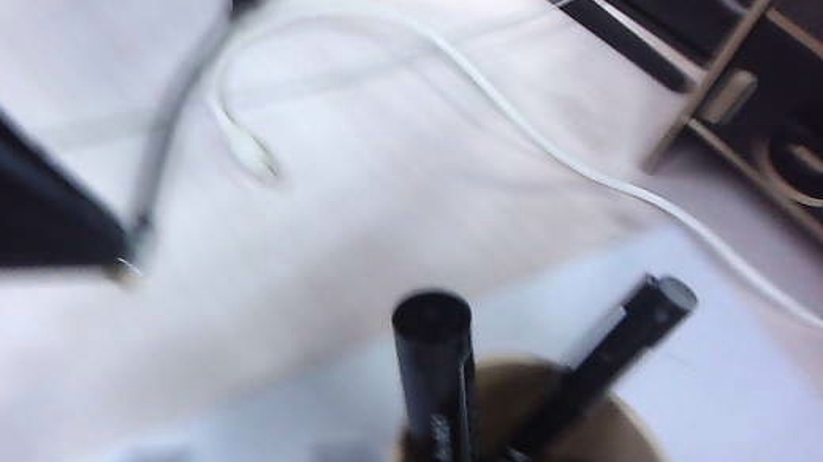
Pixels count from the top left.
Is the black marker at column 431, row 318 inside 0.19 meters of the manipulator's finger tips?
Yes.
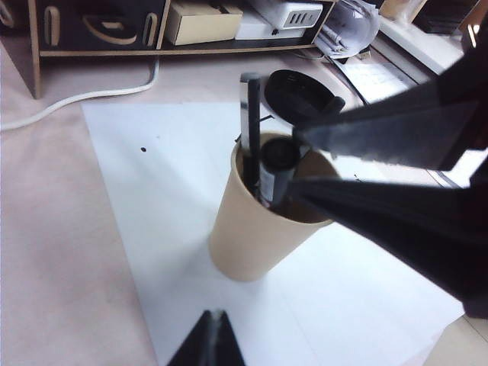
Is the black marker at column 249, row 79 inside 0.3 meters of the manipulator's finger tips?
Yes.
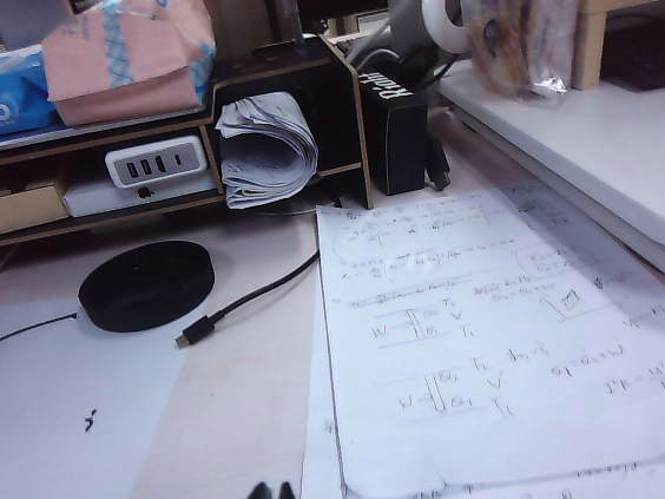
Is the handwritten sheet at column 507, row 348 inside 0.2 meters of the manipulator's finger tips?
No.
